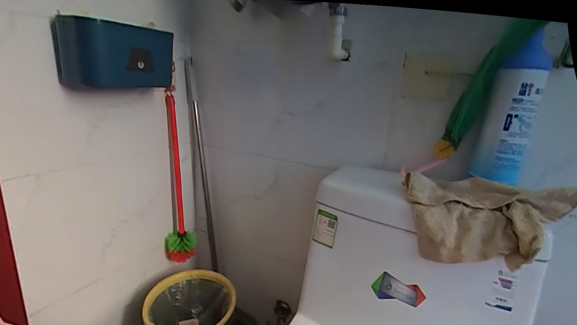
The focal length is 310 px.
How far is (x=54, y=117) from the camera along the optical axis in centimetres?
66.1

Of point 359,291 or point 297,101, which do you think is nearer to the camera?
point 359,291

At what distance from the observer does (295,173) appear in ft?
2.762

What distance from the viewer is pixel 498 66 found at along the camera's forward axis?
0.488 m

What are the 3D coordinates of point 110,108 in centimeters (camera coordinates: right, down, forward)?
(-39.6, -11.9, 68.0)

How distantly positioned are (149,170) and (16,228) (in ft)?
0.933

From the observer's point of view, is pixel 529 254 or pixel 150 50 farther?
pixel 150 50

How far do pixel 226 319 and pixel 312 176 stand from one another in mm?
421

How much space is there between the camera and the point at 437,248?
465mm

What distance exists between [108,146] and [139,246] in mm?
296

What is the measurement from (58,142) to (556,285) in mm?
1072

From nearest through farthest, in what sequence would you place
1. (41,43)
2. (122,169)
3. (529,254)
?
1. (529,254)
2. (41,43)
3. (122,169)

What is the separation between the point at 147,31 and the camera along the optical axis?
66.2 centimetres

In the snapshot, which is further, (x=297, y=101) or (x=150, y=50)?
(x=297, y=101)

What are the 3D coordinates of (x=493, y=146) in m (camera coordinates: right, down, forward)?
(0.348, -0.027, 0.520)

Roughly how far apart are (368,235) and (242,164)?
1.584ft

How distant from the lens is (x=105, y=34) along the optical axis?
1.840 ft

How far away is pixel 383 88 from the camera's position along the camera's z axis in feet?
2.574

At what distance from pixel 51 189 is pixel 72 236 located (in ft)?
0.402

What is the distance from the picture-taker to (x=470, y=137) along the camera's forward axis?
56.5 centimetres

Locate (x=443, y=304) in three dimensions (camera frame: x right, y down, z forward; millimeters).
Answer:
(250, 229, 494)

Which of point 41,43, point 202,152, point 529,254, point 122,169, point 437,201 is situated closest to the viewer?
point 529,254

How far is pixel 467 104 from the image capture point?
527 millimetres
